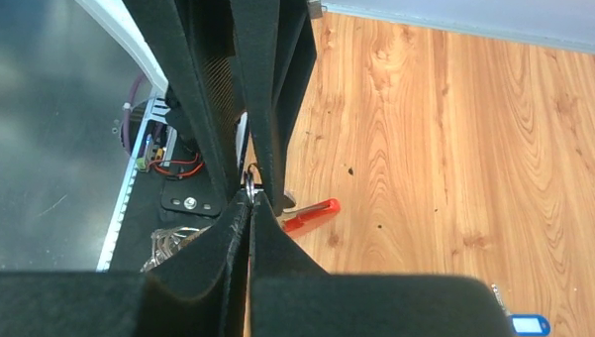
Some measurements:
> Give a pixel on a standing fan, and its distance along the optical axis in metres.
No standing fan visible
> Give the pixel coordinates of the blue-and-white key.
(528, 324)
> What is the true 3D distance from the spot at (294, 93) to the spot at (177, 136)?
0.359 m
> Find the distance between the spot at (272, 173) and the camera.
0.147 m
